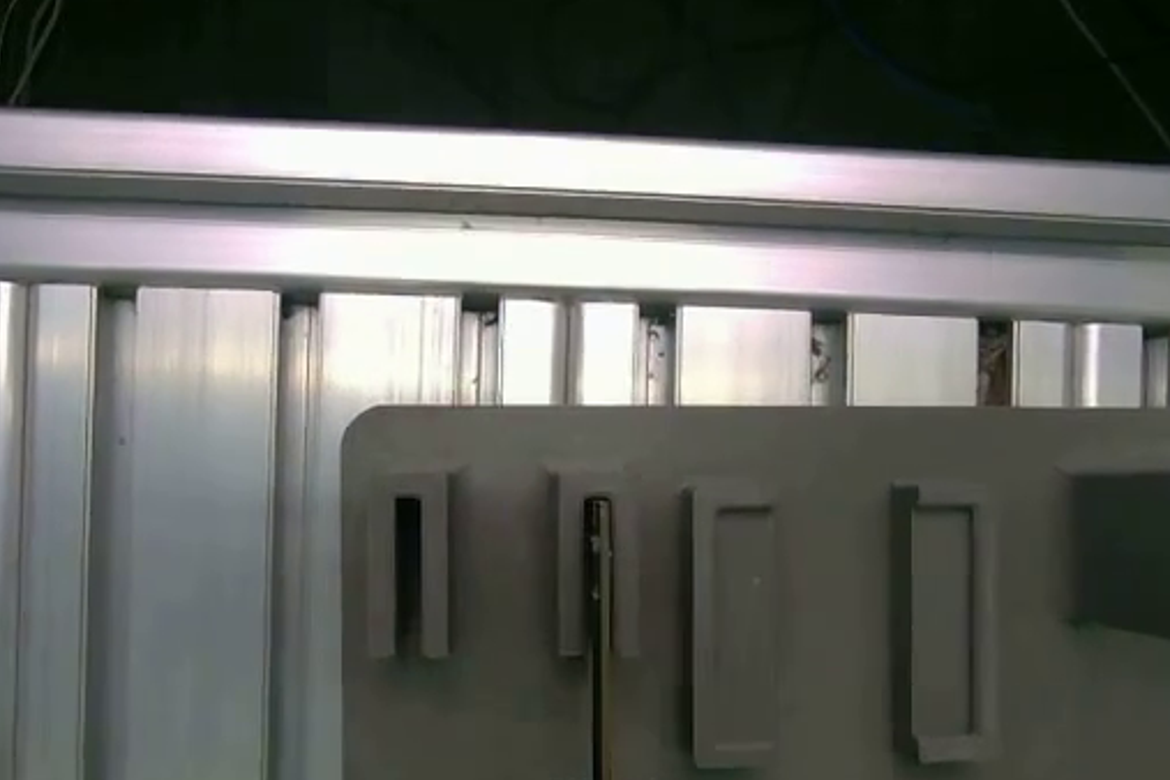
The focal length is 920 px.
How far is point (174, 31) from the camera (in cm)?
100.7
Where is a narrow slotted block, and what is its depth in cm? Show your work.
Pixel: (942, 612)
Opposite edges: (942, 485), (946, 760)
Size in the image = sqrt((946 - 942)^2 + (760 - 485)^2) = 275 px
Real size ≈ 5.7 cm
Distance from the camera = focal length * real size / size in the image = 920 * 5.7 / 275 = 19.1 cm
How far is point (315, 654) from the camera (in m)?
0.201
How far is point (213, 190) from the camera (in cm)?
20.1
